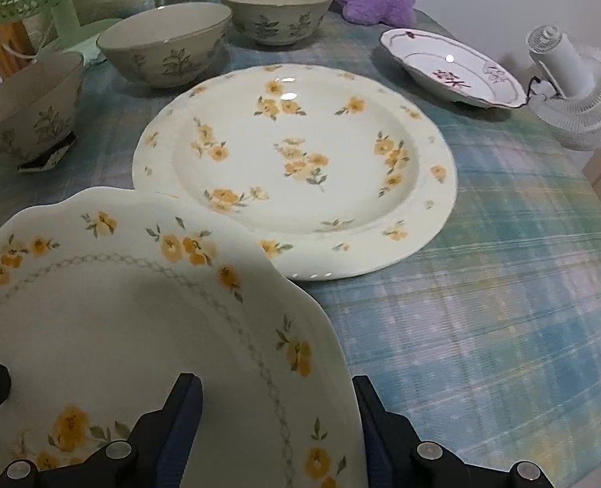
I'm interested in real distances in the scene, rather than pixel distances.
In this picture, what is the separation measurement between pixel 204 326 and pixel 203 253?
0.027 meters

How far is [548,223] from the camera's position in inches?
9.41

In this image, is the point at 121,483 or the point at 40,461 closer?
the point at 121,483

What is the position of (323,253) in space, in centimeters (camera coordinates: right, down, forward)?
(1.0, 0.5, 16.2)

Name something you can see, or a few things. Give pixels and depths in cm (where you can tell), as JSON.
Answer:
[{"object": "round floral plate", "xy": [297, 168], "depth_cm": 23.2}, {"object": "plaid tablecloth", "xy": [501, 314], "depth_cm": 18.8}, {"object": "white fan", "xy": [574, 88]}]

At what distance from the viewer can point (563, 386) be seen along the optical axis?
0.534 ft

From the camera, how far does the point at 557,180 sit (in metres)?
0.276

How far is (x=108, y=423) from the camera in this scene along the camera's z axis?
0.108 metres

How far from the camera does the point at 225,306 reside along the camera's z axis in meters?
0.119

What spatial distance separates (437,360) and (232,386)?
0.115m

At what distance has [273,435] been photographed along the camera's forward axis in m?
0.100

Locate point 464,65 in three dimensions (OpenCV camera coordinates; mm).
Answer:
(210, -234, 369)

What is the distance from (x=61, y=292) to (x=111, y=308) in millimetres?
27

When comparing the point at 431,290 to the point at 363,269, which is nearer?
the point at 363,269

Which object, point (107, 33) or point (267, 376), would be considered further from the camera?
point (107, 33)

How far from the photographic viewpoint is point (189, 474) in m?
0.100

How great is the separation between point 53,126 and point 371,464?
0.928 ft

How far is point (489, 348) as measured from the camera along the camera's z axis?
0.176m
